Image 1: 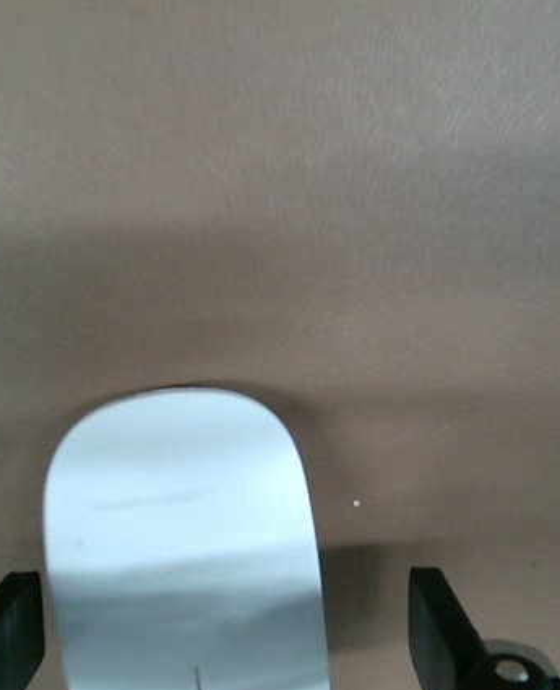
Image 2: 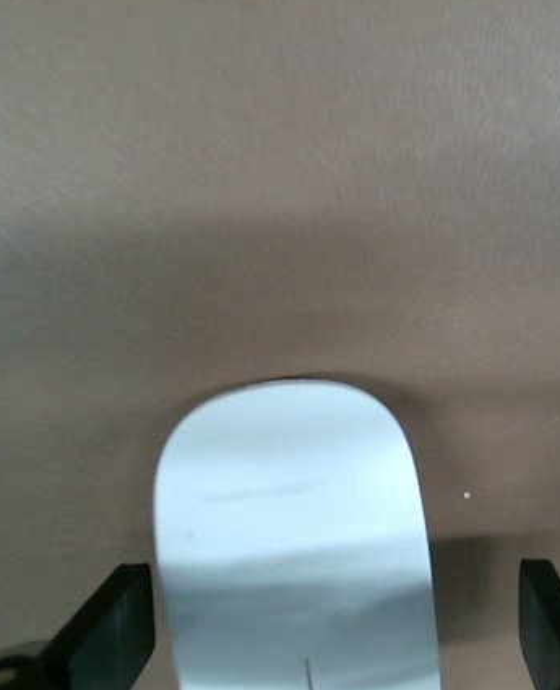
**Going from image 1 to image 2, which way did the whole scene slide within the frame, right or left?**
Right

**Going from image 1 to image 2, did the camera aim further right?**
No

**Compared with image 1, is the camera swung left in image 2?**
Yes

